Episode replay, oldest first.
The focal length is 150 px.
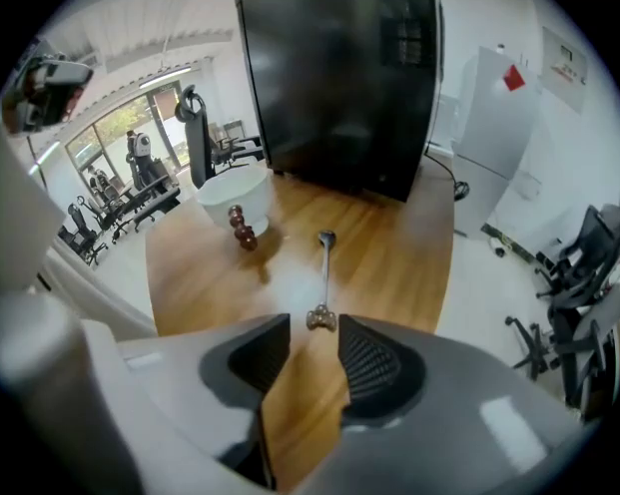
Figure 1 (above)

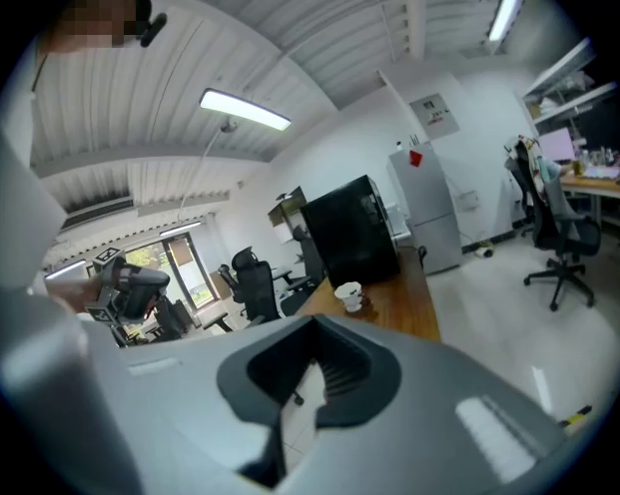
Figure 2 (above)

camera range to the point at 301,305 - 131.9 centimetres
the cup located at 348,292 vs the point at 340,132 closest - the cup located at 348,292
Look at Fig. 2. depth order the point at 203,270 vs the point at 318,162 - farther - the point at 203,270
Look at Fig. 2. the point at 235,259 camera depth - 121.5 centimetres
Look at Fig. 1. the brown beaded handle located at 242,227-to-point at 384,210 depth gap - 9.9 centimetres
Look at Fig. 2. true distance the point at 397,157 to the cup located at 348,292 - 156.6 centimetres
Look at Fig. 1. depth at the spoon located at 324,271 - 17.8 centimetres
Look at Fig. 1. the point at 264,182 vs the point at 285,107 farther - the point at 285,107
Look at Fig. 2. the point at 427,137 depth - 130.2 centimetres
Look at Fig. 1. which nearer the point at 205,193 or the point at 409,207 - the point at 205,193
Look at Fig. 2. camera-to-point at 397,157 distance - 130.9 centimetres
